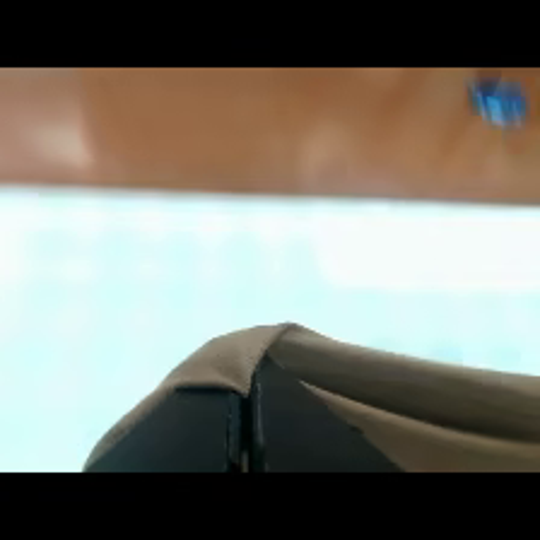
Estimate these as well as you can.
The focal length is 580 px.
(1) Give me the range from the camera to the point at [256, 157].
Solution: 744mm.
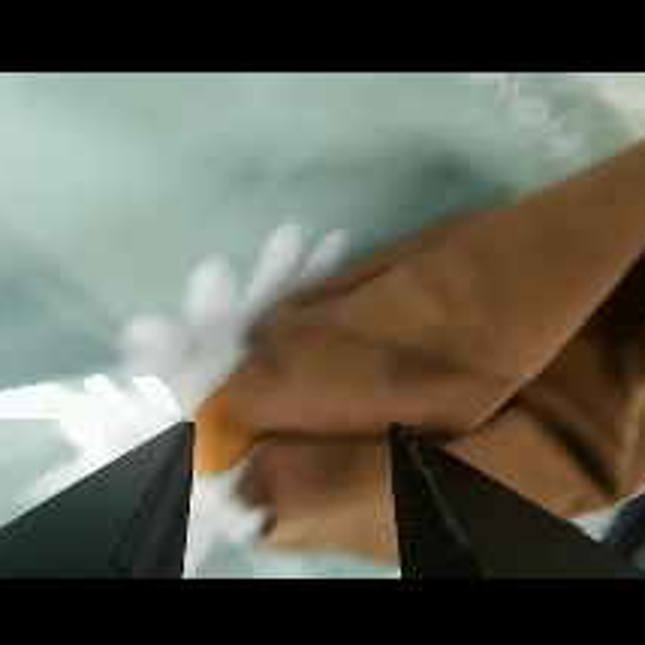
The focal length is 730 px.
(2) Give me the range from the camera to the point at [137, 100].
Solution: 135mm.
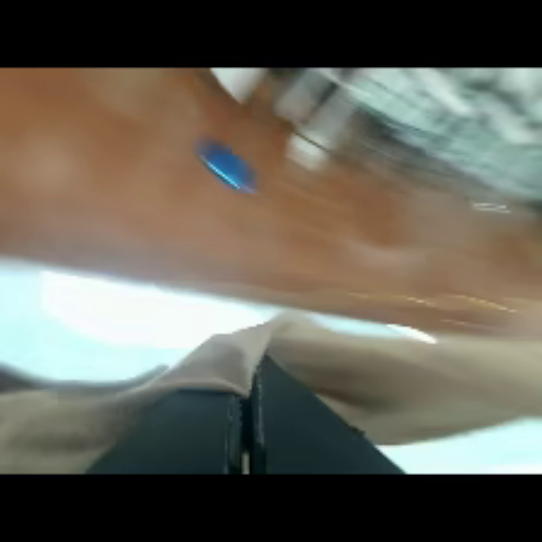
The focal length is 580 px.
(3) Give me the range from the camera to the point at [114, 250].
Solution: 799mm.
